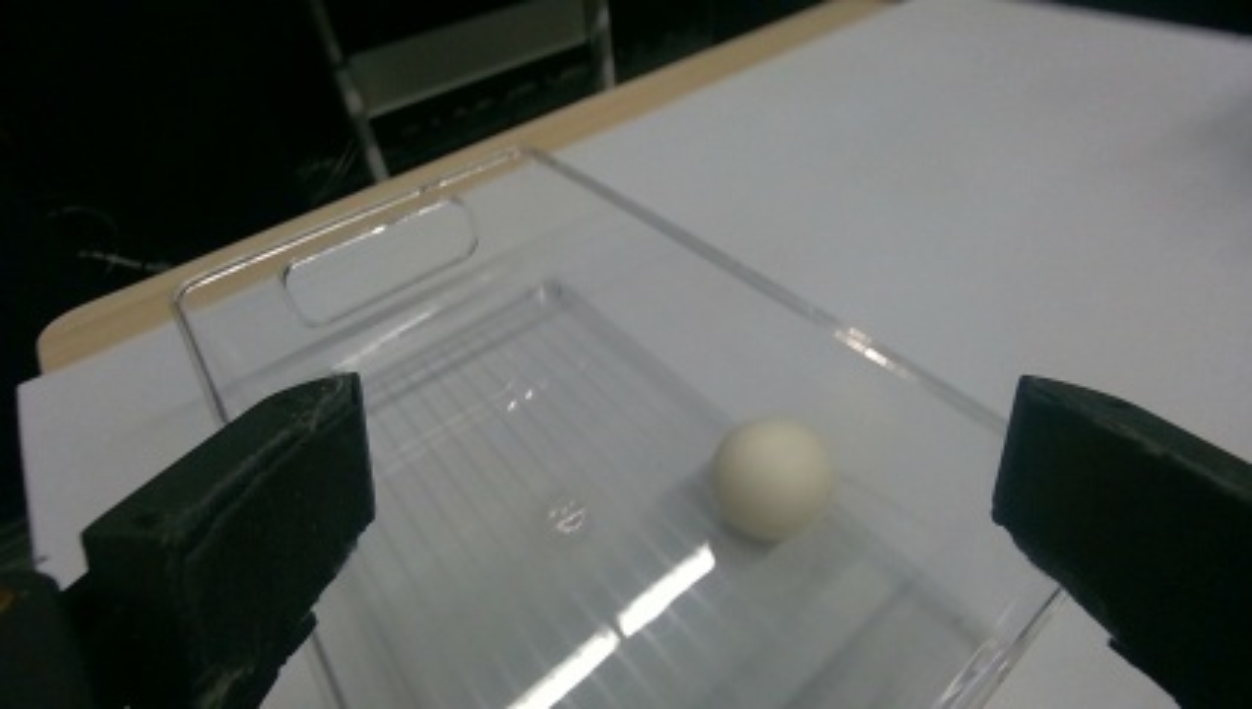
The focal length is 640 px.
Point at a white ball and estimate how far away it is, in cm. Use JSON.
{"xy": [772, 459], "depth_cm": 21.2}
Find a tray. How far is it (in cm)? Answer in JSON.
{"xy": [562, 341], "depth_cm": 32.0}
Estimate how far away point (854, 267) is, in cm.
34.3
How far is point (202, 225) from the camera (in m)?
1.26
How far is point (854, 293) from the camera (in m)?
0.33
